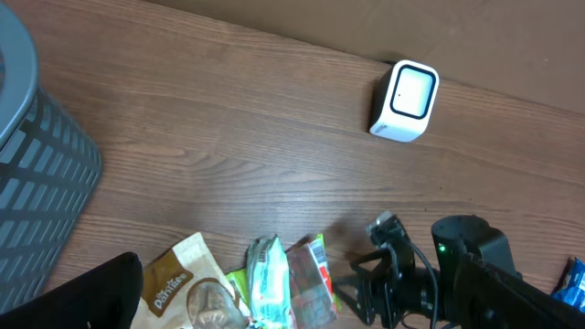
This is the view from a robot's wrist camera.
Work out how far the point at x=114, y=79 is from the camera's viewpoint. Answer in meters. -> 0.485 meters.
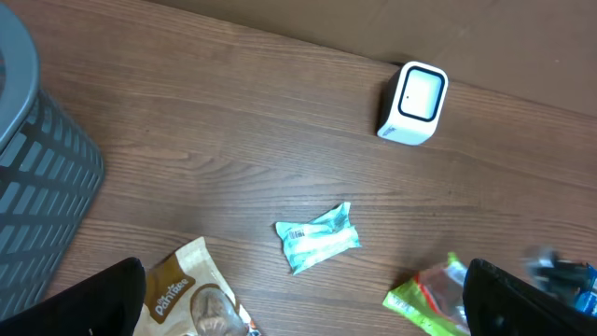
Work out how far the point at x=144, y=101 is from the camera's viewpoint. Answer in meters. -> 0.488 meters.
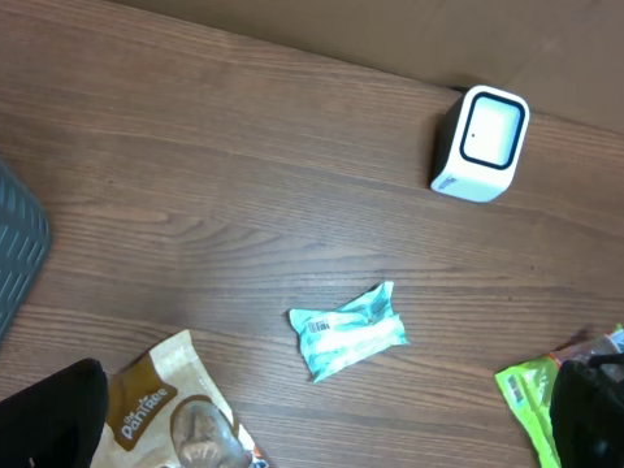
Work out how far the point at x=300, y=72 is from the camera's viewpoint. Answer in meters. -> 0.561 meters.
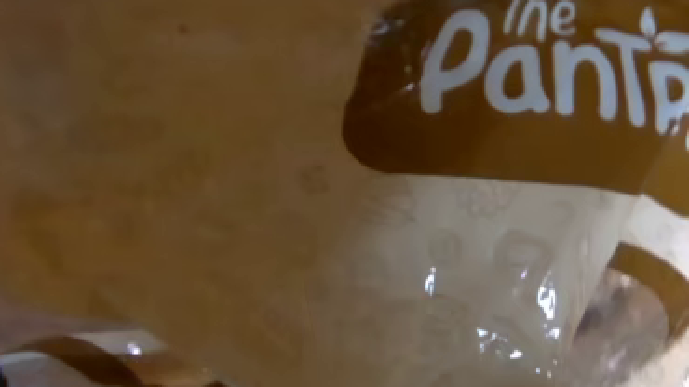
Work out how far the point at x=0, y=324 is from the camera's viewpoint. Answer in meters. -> 0.325 meters.
